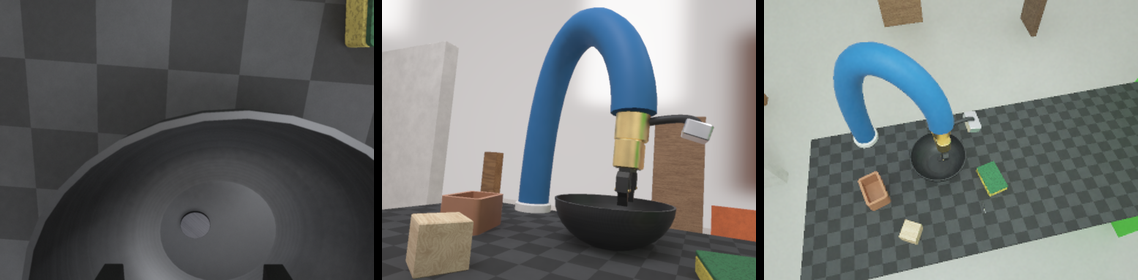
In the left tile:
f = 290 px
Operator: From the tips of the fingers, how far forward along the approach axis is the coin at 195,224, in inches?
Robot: Something like 2.2 in.
